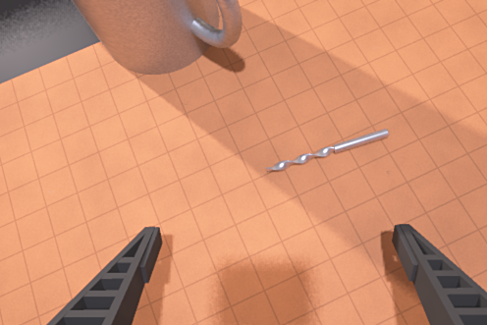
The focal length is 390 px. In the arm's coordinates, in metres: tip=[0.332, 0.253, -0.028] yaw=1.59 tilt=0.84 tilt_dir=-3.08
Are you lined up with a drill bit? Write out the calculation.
Drill bit: at (332, 149)
Spot straight below the gripper: (278, 242)
Offset right in the picture ~ 0.032 m
Offset up in the picture ~ 0.051 m
Picture right, in the arm's axes = (cos(yaw), sin(yaw)) = (cos(1.59), sin(1.59)) = (-0.019, 1.000)
Picture up, in the arm's axes = (-sin(yaw), cos(yaw)) = (-1.000, -0.019)
Move = offset right * picture right + offset up * picture up = 0.032 * (-0.019, 1.000) + 0.051 * (-1.000, -0.019) = (-0.052, 0.031) m
Target = tip + move = (0.332, 0.253) + (-0.052, 0.031) = (0.280, 0.284) m
Length of the move = sqrt((-0.052)**2 + 0.031**2) = 0.061 m
Lined up (within 0.02 m)? 0.061 >= 0.02, so no
